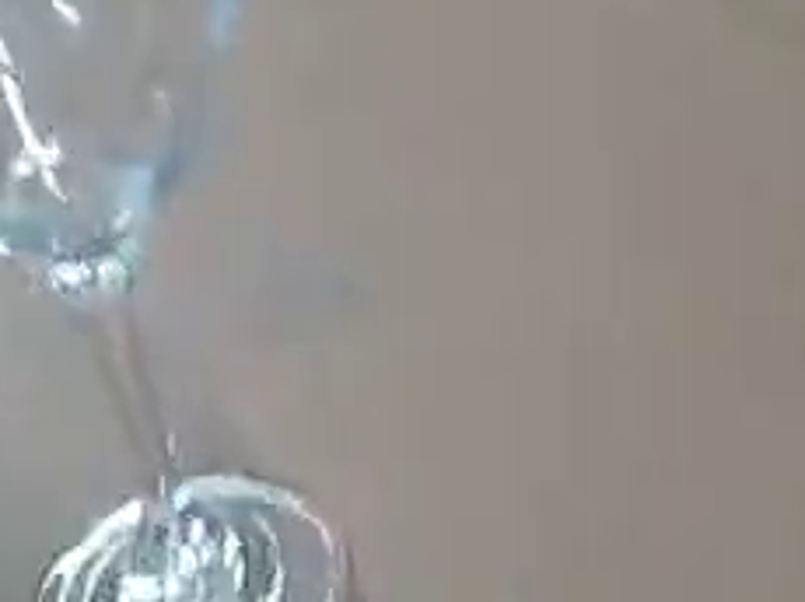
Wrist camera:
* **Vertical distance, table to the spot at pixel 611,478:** 0.0 inches
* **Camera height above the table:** 8.4 inches
